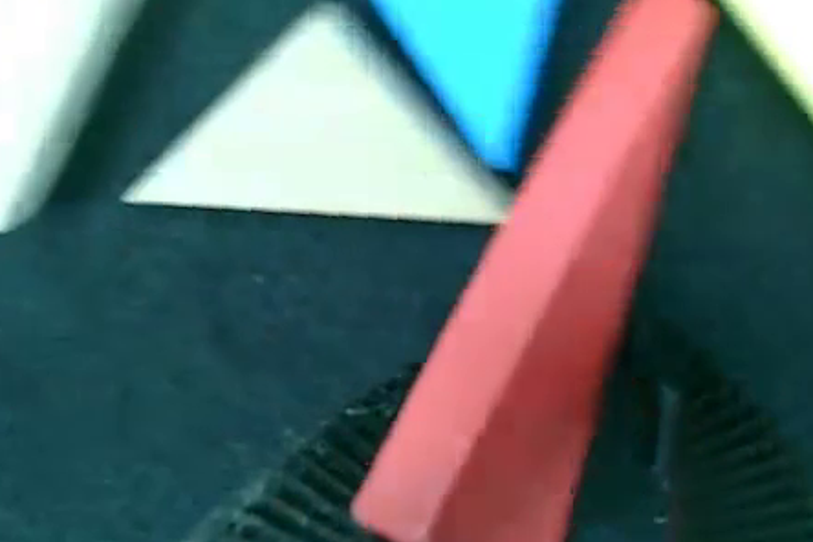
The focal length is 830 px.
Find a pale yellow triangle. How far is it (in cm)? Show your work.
Pixel: (321, 132)
Opposite edges: (315, 213), (328, 5)
Size in pixels = sqrt((328 - 315)**2 + (213 - 5)**2) = 208 px
Physical size ~ 2.5 cm
Distance from the camera = focal length * physical size / size in pixels = 830 * 2.5 / 208 = 10.0 cm
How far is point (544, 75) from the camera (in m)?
0.105
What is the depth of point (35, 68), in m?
0.099
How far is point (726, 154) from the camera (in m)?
0.109
